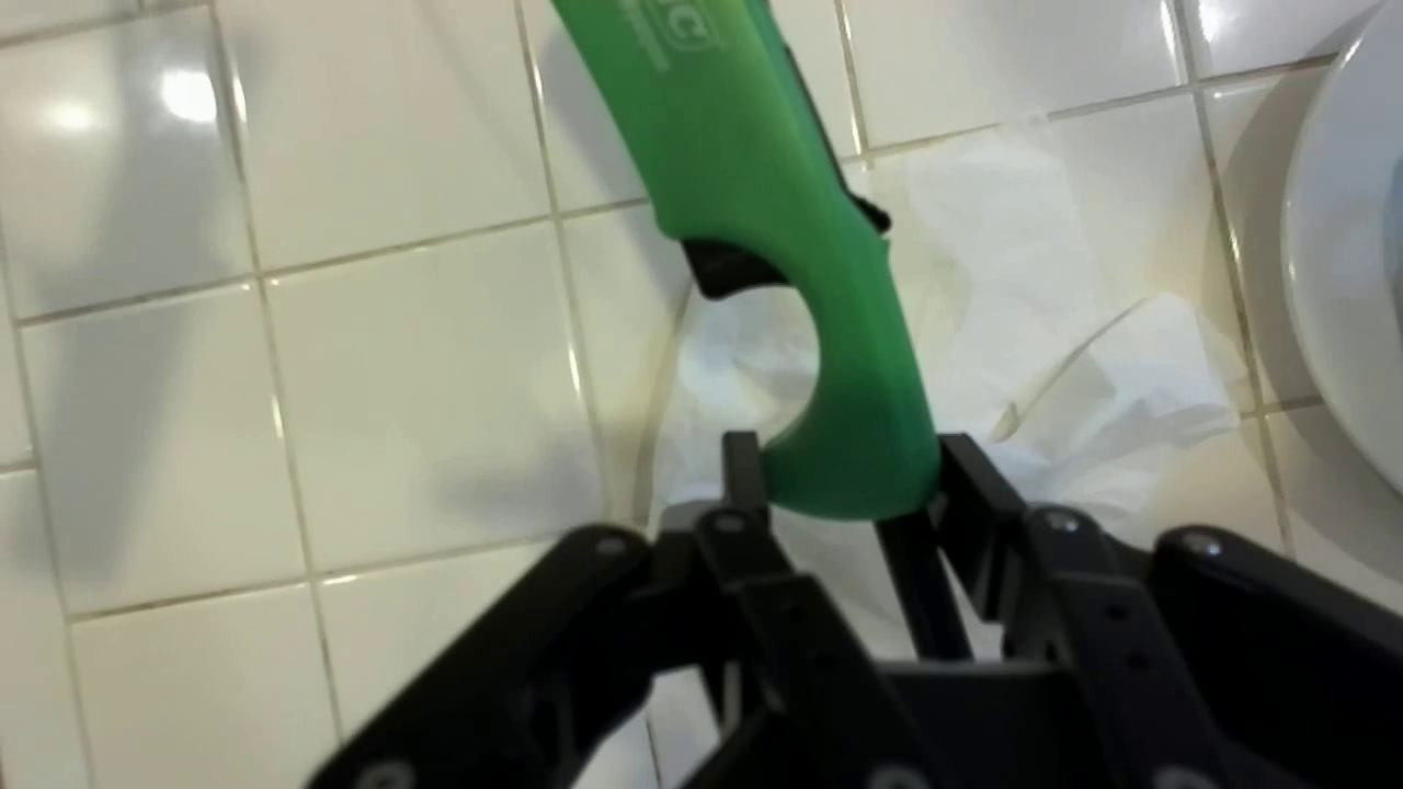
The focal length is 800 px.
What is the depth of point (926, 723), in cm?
8.6
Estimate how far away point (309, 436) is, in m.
0.292
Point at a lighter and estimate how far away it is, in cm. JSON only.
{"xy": [757, 152], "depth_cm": 14.0}
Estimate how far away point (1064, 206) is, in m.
0.272
